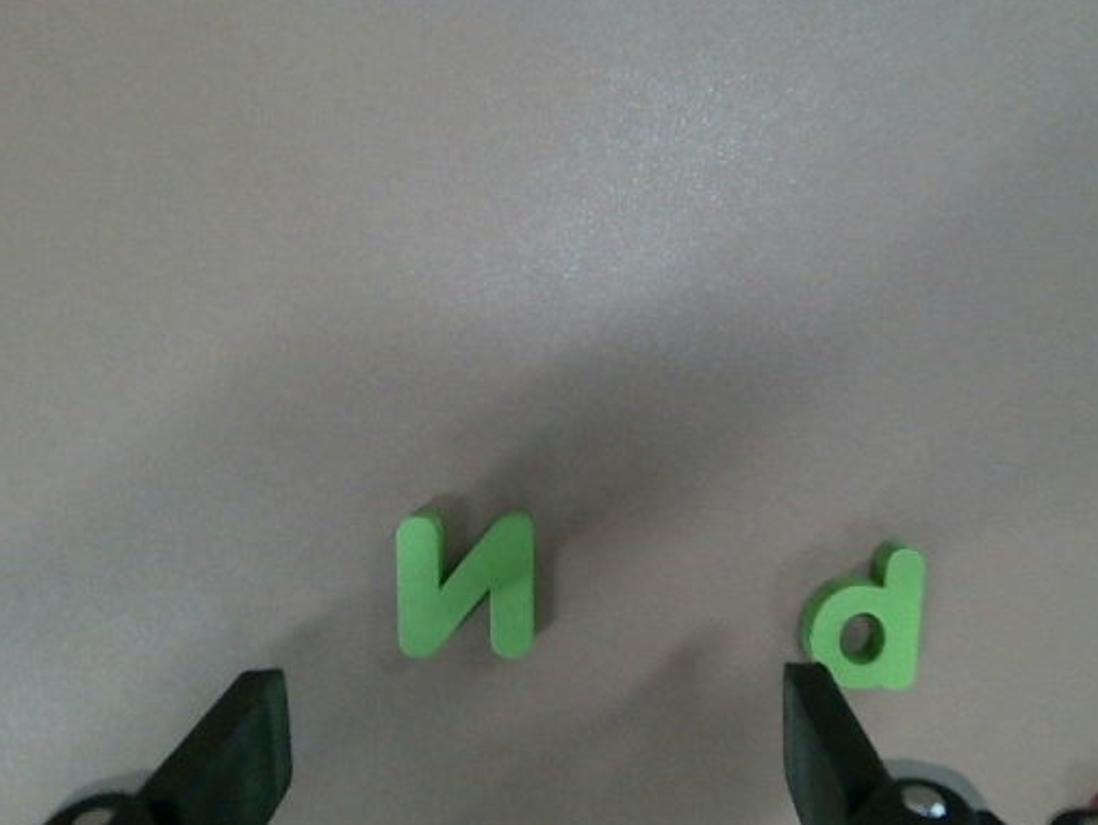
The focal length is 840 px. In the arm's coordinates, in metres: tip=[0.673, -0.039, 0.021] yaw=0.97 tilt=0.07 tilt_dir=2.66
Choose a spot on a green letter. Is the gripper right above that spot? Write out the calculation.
Green letter: pixel (498, 569)
Spot straight below the gripper: (544, 628)
Offset right in the picture ~ -0.009 m
Offset up in the picture ~ 0.015 m
Picture right, in the arm's axes = (cos(yaw), sin(yaw)) = (cos(0.97), sin(0.97)) = (0.565, 0.825)
Picture up, in the arm's axes = (-sin(yaw), cos(yaw)) = (-0.825, 0.565)
Move = offset right * picture right + offset up * picture up = -0.009 * (0.565, 0.825) + 0.015 * (-0.825, 0.565) = (-0.017, 0.001) m
New position = tip + move = (0.673, -0.039) + (-0.017, 0.001) = (0.656, -0.038) m
Distance to move = sqrt((-0.017)**2 + 0.001**2) = 0.017 m
Lined up (within 0.02 m)? 0.017 < 0.02, so yes
